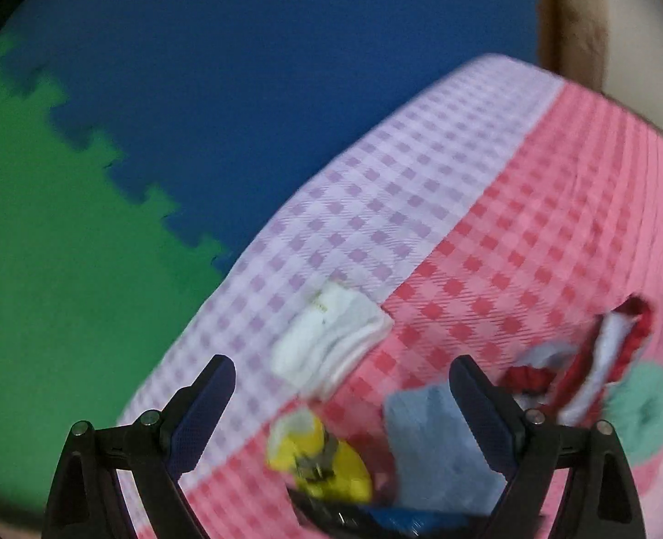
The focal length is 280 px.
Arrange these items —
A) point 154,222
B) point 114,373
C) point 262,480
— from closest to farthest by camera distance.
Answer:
point 262,480 < point 154,222 < point 114,373

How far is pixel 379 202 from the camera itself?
0.267 m

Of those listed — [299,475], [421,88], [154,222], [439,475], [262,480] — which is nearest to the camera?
[439,475]

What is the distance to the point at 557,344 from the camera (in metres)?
0.149

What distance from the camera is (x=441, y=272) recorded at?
21.5cm

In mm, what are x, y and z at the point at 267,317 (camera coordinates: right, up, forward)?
(-57, -43, 247)

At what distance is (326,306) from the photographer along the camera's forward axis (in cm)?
21.4

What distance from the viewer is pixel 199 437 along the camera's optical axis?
0.074 metres

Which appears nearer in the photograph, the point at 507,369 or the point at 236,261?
the point at 507,369

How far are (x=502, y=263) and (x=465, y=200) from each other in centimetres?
7.3

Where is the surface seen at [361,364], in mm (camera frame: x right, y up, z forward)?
(22, -71, 202)

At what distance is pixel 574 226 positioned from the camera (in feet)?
0.604

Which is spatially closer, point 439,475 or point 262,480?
point 439,475

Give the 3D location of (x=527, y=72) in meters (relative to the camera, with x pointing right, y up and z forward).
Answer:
(0.341, 0.356, 0.317)

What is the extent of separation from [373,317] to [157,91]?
0.249 metres

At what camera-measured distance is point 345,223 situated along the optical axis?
26.6cm

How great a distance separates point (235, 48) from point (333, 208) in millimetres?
184

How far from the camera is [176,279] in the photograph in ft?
0.877

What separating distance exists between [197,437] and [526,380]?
18.3cm

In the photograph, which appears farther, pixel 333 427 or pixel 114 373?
pixel 114 373

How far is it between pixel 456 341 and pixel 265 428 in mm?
165

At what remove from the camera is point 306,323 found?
0.202m

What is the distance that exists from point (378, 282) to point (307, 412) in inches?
4.60
